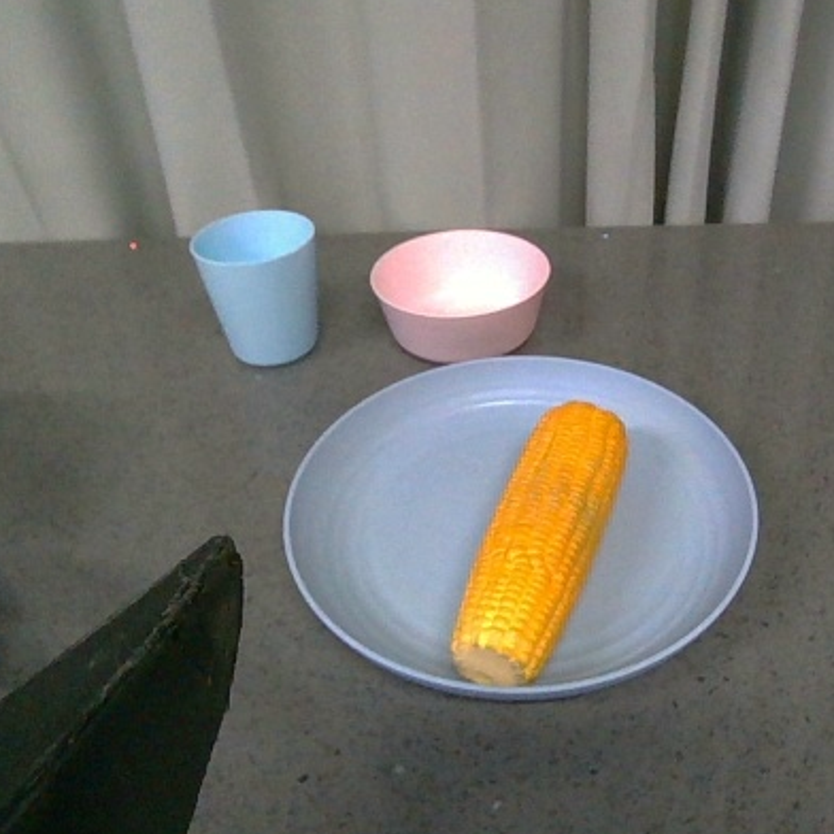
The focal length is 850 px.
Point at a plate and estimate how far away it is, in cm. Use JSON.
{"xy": [394, 494], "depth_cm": 43.5}
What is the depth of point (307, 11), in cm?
63.4
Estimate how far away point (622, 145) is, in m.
0.669
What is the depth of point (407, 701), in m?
0.343
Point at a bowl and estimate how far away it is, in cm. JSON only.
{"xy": [460, 292], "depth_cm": 60.0}
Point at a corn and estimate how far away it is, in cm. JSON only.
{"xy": [545, 535], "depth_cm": 35.4}
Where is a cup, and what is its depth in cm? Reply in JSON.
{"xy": [243, 286], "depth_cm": 50.4}
